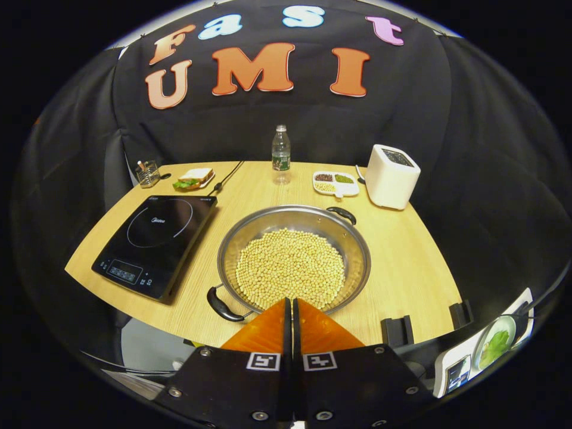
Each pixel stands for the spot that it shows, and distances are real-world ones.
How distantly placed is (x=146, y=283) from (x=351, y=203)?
22.30 inches

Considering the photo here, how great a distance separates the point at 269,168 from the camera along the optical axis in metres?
0.762

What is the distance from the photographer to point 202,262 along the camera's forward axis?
37.2 centimetres

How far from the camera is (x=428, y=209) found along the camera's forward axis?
788mm

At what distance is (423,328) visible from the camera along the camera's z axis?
21.8 centimetres

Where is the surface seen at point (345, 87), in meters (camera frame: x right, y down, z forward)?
(0.239, -0.587, 0.587)

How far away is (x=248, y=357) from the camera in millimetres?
60

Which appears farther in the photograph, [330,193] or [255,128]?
[255,128]

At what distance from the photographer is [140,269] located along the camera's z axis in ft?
0.939

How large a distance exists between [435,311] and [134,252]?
64.5cm

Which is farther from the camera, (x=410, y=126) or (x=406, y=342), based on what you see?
(x=410, y=126)

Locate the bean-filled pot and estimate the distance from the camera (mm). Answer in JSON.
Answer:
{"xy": [294, 259], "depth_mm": 366}

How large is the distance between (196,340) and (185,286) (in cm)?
12.8

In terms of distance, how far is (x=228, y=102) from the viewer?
2.189 ft

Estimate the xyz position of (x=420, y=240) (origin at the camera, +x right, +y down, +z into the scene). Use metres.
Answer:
(0.352, 0.075, 0.407)

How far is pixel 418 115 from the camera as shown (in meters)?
0.583

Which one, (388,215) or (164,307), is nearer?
(164,307)

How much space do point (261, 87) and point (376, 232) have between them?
745 mm
